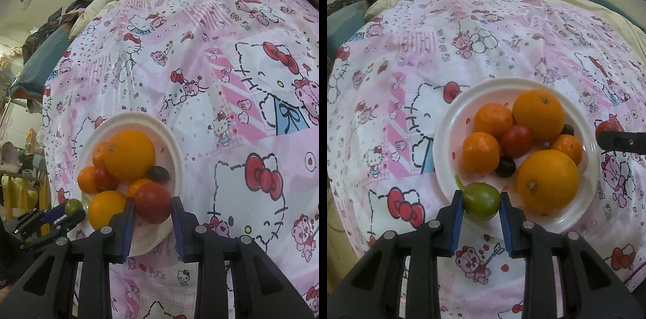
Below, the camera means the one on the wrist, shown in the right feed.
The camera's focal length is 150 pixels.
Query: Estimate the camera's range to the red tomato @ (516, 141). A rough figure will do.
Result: 0.15 m
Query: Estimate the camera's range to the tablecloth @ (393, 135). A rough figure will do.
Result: 0.16 m
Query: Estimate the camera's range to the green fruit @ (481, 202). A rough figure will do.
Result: 0.11 m
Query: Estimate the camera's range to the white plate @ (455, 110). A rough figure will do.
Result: 0.17 m
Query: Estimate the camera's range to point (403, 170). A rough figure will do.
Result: 0.15 m
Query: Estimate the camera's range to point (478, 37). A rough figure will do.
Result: 0.21 m
